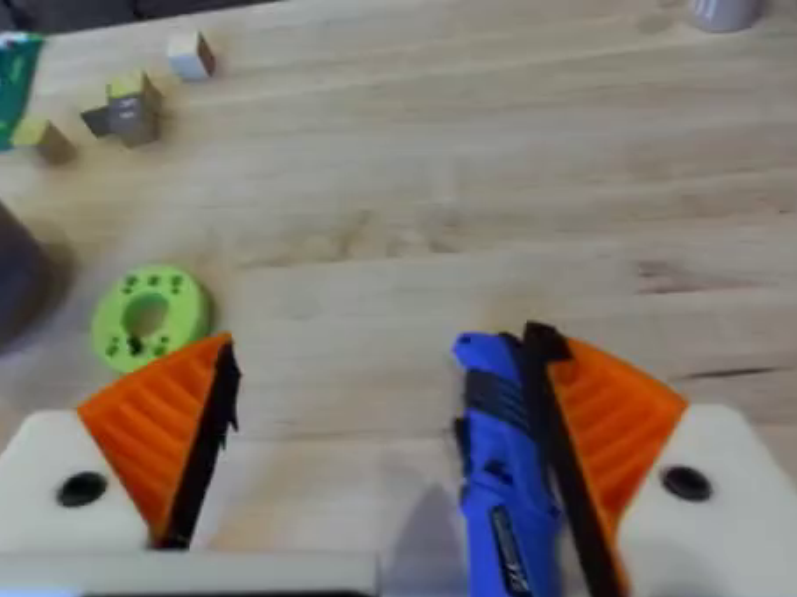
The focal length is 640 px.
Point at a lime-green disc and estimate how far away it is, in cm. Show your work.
Pixel: (153, 309)
Endpoints: (91, 340), (201, 287)
Size in the image = √((201 − 91)² + (340 − 287)²) = 122 px
Real size ≈ 9.2 cm
Distance from the camera = focal length × real size / size in the image = 640 × 9.2 / 122 = 48.3 cm
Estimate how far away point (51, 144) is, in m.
0.593
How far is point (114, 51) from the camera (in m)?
0.662
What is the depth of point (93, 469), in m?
0.124
